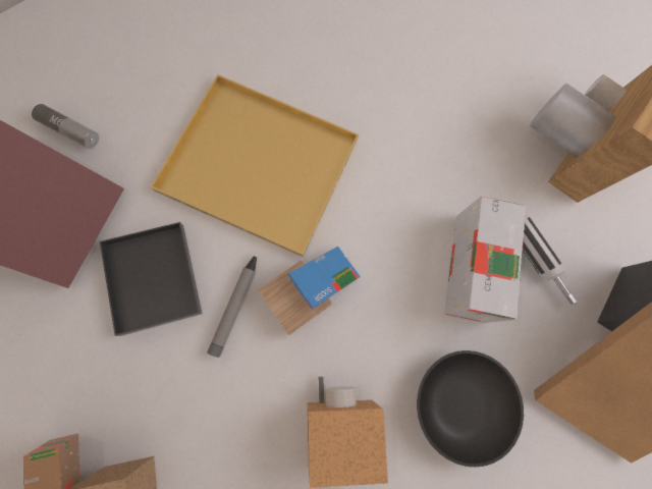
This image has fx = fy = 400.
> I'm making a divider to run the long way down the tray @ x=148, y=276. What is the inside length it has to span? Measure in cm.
Approx. 9.8 cm.
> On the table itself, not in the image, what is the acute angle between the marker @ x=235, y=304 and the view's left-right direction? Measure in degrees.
Approx. 70°.
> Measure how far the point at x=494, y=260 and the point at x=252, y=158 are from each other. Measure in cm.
Approx. 28.5 cm.
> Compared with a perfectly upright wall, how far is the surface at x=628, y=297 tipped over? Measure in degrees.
Approx. 0°.
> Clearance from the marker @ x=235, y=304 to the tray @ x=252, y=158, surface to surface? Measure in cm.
Approx. 1.7 cm.
